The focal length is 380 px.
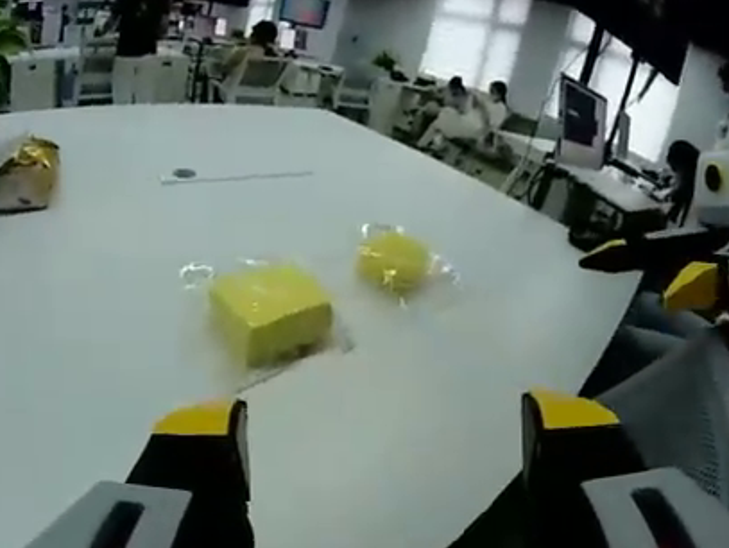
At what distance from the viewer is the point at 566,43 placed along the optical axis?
144.35 inches

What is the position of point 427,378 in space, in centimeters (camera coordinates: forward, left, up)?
(32.1, -5.4, -9.3)

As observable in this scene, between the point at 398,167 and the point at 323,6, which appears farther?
the point at 323,6

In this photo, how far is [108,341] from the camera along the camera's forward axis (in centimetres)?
25.9

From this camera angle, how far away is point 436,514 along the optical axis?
211 millimetres

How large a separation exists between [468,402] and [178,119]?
92.6 centimetres

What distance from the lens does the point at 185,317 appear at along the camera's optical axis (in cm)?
31.1

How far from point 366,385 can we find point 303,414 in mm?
61

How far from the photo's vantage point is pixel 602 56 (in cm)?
343.1

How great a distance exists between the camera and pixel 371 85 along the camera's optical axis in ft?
12.74

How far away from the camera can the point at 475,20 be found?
440.0 centimetres

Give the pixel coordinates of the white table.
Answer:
[2,351]

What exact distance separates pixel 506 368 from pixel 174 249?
0.37 m

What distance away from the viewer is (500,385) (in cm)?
32.7

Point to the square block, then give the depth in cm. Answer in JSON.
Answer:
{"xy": [269, 308], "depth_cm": 29.0}

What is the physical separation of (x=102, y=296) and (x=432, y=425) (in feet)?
1.02

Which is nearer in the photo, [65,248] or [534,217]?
[65,248]

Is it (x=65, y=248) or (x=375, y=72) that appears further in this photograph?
(x=375, y=72)

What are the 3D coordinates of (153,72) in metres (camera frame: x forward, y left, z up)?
(2.278, 1.660, 1.472)
